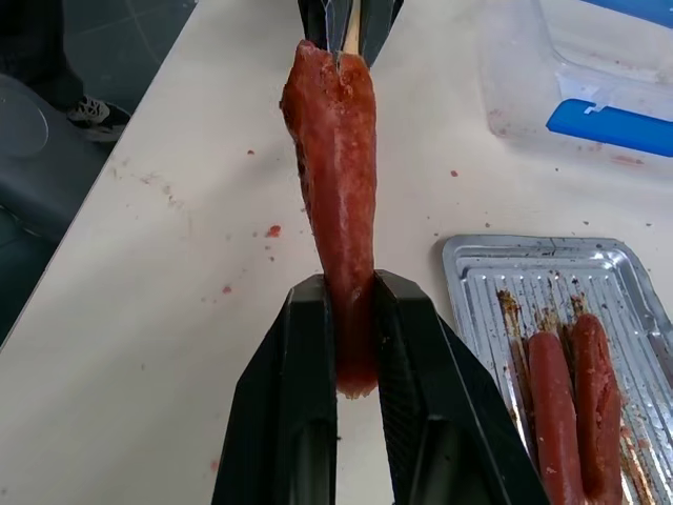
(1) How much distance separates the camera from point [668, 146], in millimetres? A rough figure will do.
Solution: 265 mm
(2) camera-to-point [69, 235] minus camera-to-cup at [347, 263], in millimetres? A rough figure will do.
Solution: This photo doesn't show any cup.
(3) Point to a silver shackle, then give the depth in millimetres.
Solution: I can't spot any silver shackle.
